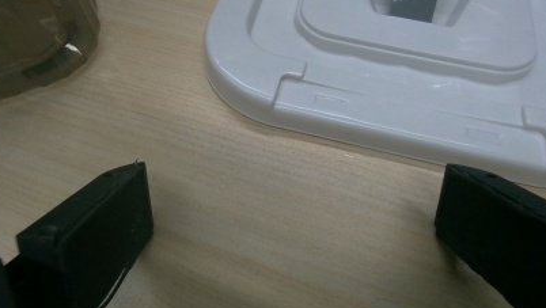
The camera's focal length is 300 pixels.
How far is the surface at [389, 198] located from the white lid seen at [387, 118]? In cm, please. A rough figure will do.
3 cm

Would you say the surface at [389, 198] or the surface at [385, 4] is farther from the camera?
The surface at [385, 4]

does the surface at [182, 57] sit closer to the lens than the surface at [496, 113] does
No

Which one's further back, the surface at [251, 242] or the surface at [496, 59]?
The surface at [496, 59]

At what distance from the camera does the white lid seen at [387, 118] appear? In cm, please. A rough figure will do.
10 cm

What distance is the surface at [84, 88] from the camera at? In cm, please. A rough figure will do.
12 cm

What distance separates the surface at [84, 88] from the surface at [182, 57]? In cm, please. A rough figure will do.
4 cm

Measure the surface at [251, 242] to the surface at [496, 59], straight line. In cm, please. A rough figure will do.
12 cm

